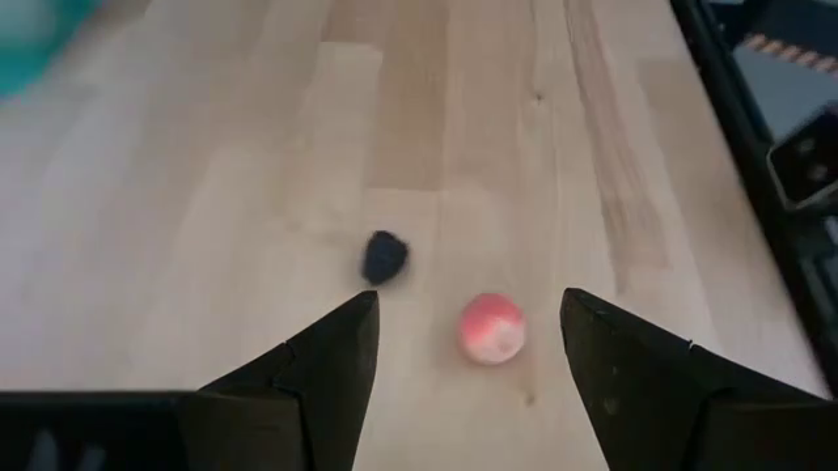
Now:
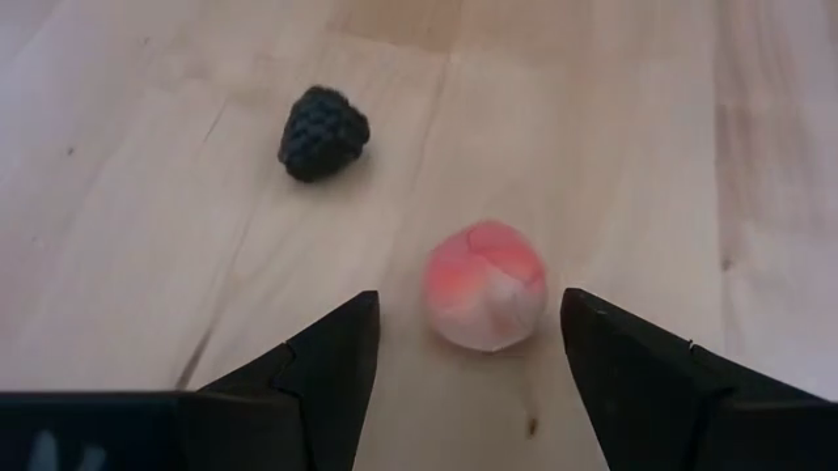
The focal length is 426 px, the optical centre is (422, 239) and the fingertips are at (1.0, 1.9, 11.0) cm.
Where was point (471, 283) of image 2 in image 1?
[484, 327]
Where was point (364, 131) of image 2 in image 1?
[405, 251]
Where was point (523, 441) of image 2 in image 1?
[523, 409]
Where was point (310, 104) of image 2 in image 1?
[378, 241]
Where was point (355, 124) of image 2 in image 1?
[402, 249]
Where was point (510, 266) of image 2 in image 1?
[503, 316]
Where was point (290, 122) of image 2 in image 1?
[367, 253]
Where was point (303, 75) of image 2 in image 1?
[356, 219]
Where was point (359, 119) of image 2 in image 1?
[402, 245]
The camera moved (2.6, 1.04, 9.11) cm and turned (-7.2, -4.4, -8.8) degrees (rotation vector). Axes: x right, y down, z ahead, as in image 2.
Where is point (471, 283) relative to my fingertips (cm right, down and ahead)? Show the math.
Match in image 1: (484, 327)
Lens distortion: small
Without the rotation = (484, 327) rotated by (7.2, 4.4, 8.8) degrees = (506, 284)
Disparity in x = 506 - 471 = 35 px
Pixels from centre = 506 - 422 = 84 px
Depth = (focal length * move right - pixels from centre * move ahead) / disparity = (426 * 2.6 - 84 * 9.11) / 35 = (1107.6 - 765.24) / 35 = 342.36 / 35 = 9.8 cm
Right of the camera = (x - centre x) * depth / focal length = (471 - 422) * 9.8 / 426 = 1.1 cm
Down from the camera = (y - centre y) * depth / focal length = (283 - 239) * 9.8 / 426 = 1.0 cm
Offset = (right, down, depth) - fingertips = (1.1, 1.0, 9.8) - (1.0, 1.9, 11.0) = (0.1, -0.9, -1.2) cm
Would closing now pinch that exact spot? maybe
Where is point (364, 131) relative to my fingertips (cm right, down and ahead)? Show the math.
Match in image 1: (405, 251)
Lens distortion: small
Without the rotation = (405, 251) rotated by (7.2, 4.4, 8.8) degrees = (440, 197)
Disparity in x = 440 - 364 = 76 px
Pixels from centre = 440 - 422 = 18 px
Depth = (focal length * move right - pixels from centre * move ahead) / disparity = (426 * 2.6 - 18 * 9.11) / 76 = (1107.6 - 163.98) / 76 = 943.62 / 76 = 12.4 cm
Right of the camera = (x - centre x) * depth / focal length = (364 - 422) * 12.4 / 426 = -1.7 cm
Down from the camera = (y - centre y) * depth / focal length = (131 - 239) * 12.4 / 426 = -3.1 cm
Offset = (right, down, depth) - fingertips = (-1.7, -3.1, 12.4) - (1.0, 1.9, 11.0) = (-2.7, -5.0, 1.4) cm
Would closing now pinch that exact spot? no
